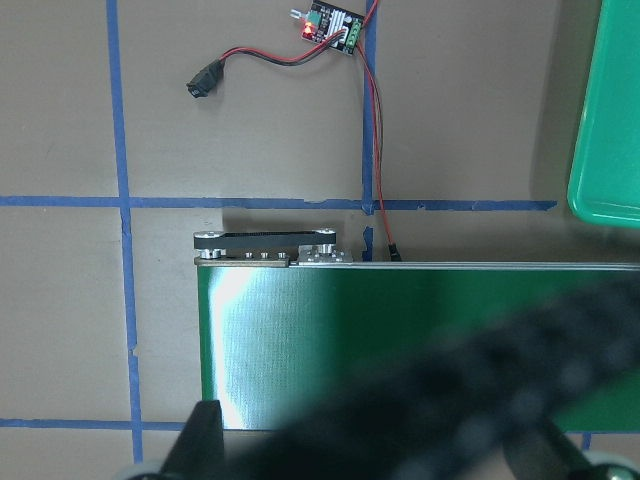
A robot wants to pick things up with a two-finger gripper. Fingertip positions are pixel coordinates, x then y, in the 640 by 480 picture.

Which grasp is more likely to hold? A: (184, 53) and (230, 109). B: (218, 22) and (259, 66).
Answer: A

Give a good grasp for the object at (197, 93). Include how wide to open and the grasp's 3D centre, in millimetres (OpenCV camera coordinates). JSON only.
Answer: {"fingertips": [[191, 65], [225, 93]], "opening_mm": 40, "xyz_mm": [-106, -151, 431]}

